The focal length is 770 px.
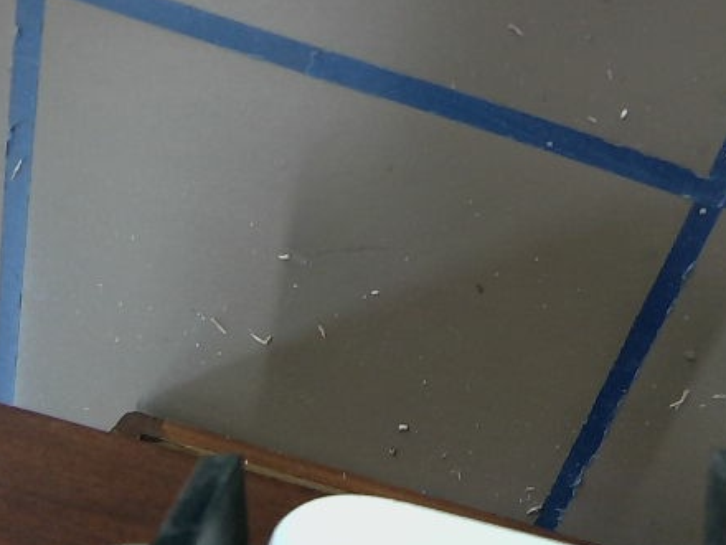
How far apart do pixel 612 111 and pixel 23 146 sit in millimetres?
212

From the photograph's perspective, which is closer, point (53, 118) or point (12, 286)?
point (53, 118)

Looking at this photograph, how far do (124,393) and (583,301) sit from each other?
194 mm

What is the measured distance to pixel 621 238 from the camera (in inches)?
10.38

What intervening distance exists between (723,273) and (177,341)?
0.689 ft

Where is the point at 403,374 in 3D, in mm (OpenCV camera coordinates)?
(16, 40, 304)

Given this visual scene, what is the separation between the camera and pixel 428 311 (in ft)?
0.953

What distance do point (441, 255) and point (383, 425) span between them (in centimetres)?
8.0

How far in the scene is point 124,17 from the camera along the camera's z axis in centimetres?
26.7

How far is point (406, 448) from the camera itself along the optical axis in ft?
1.044

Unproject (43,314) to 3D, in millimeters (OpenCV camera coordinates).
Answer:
(-130, 17, 325)

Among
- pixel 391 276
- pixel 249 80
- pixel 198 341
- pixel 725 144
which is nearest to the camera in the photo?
pixel 725 144

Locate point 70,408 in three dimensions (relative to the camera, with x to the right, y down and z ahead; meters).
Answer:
(-0.126, 0.059, 0.344)

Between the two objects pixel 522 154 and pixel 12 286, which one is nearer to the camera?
pixel 522 154

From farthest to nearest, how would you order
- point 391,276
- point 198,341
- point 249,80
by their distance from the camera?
point 198,341
point 391,276
point 249,80

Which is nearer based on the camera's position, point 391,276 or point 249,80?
point 249,80

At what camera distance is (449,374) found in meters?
0.300

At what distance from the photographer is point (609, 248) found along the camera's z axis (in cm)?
26.6

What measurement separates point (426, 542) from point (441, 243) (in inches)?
5.45

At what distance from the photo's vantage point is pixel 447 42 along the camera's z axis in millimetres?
249

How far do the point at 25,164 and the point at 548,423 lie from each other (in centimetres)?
22.3

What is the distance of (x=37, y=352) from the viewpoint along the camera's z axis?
1.096 ft

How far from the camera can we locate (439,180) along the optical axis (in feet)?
0.880
